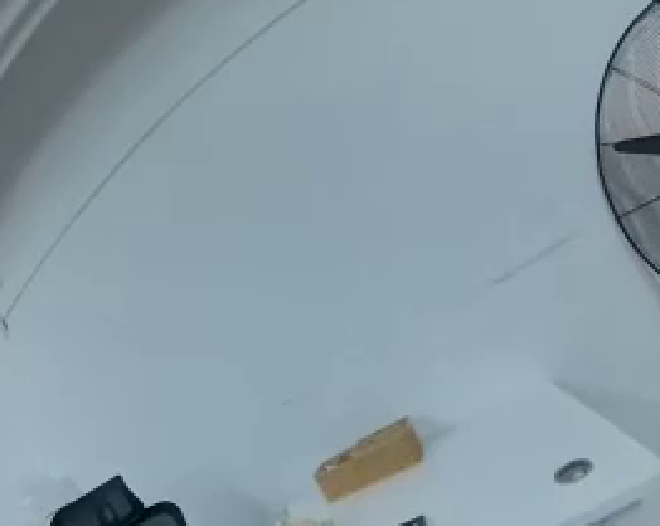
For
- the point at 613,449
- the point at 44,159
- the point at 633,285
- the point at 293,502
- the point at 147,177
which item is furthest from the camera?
the point at 44,159

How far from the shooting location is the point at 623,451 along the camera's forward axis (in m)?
0.442

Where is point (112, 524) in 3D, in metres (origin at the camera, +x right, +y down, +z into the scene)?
(-0.695, 0.777, 0.901)

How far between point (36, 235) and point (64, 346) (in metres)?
0.518

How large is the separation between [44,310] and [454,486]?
1739 millimetres

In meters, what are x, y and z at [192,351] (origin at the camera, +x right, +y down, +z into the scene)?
(-0.462, 0.283, 1.208)

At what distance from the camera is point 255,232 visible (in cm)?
116.5

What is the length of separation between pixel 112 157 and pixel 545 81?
1.450 metres

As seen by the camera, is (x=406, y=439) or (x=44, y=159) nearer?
(x=406, y=439)

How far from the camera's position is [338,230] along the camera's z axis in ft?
3.576

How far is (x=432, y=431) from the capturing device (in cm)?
97.0

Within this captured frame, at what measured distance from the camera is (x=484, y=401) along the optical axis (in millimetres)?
938

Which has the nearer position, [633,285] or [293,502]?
[633,285]

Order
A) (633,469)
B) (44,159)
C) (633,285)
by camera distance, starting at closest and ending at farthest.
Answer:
(633,469) < (633,285) < (44,159)

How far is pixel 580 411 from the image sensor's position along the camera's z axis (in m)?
0.636

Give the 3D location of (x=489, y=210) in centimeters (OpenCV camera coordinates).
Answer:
(41.7, -15.0, 97.8)

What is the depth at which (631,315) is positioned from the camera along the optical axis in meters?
0.848

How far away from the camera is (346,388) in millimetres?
1051

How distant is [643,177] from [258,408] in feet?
4.143

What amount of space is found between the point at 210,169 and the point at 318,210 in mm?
401

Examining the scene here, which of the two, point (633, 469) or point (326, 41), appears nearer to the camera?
point (633, 469)

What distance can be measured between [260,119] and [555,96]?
0.843 meters

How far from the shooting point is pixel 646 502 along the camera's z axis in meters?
0.353
